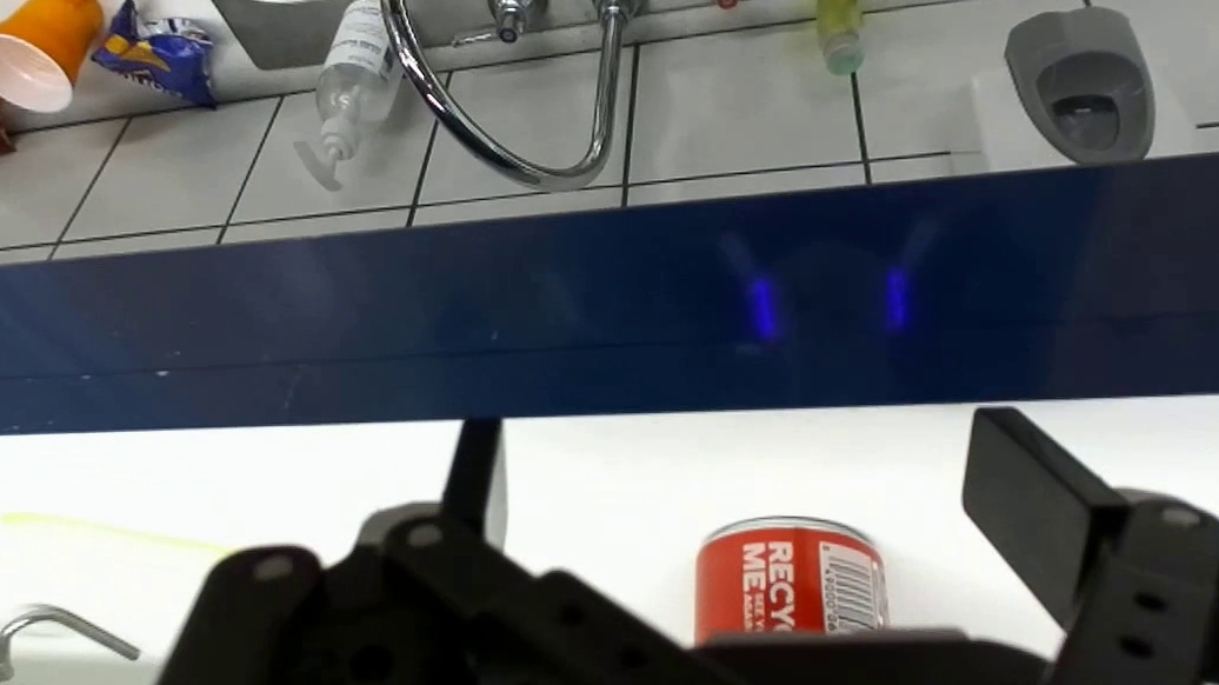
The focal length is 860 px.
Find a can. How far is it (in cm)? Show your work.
Pixel: (787, 567)
Opposite edges: (697, 582), (883, 569)
Apparent span = √((883 − 697)² + (582 − 569)²) = 186 px
True span ≈ 5.5 cm
Distance from the camera = focal length × true span / apparent span = 860 × 5.5 / 186 = 25.4 cm
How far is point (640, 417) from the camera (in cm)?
21.5
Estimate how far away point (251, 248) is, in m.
0.29
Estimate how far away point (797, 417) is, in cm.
20.8
